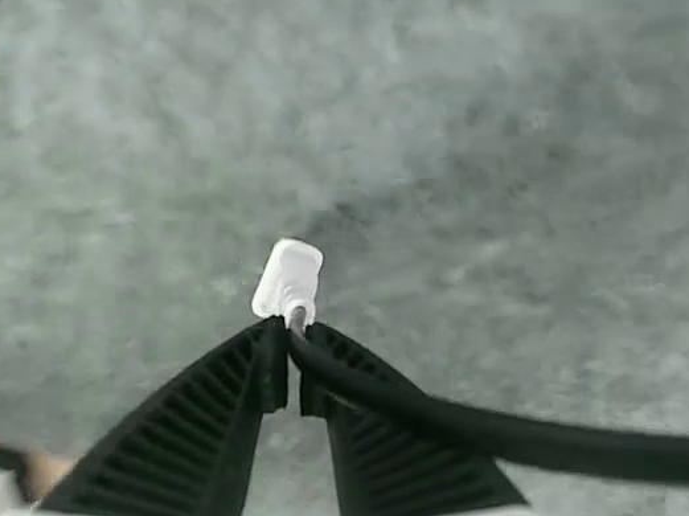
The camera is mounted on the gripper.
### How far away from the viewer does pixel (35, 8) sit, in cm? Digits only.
16.1

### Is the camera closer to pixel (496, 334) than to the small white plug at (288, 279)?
No.

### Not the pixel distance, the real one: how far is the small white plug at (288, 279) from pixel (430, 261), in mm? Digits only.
52

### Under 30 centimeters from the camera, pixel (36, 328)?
Yes.

